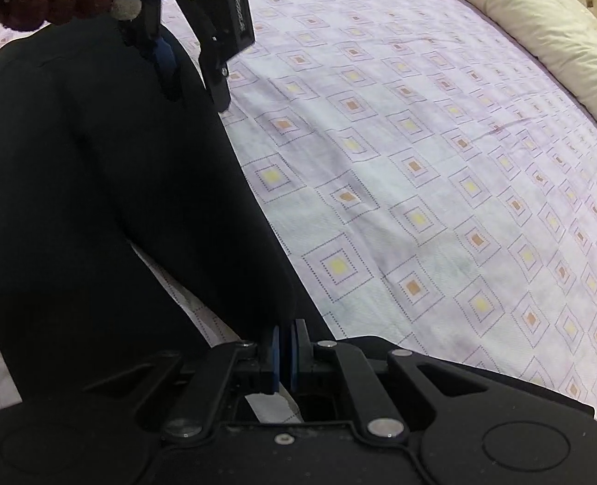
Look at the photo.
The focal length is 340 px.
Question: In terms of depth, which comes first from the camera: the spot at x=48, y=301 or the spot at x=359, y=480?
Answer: spot at x=359, y=480

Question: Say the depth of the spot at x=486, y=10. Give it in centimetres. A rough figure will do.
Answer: 53

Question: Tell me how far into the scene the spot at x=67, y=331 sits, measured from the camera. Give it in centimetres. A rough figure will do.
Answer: 14

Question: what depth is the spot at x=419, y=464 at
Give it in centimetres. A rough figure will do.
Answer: 5

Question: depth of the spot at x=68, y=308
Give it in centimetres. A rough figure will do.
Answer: 15

